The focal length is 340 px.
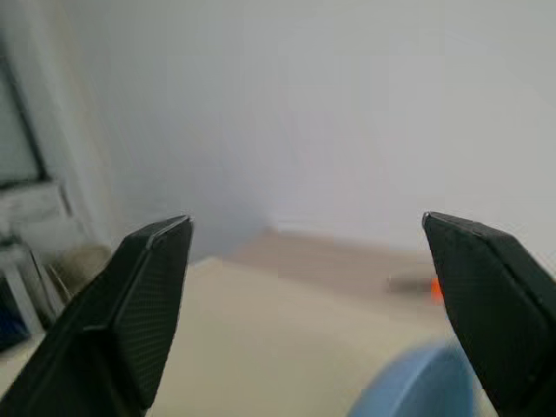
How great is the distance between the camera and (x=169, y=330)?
7.9 cm

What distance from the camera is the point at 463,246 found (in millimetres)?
79

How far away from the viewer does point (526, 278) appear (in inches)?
2.45

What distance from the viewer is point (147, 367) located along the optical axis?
67 mm

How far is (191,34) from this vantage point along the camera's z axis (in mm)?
831

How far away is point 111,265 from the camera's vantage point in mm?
66

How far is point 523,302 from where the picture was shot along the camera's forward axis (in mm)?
60

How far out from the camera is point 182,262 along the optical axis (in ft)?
0.293
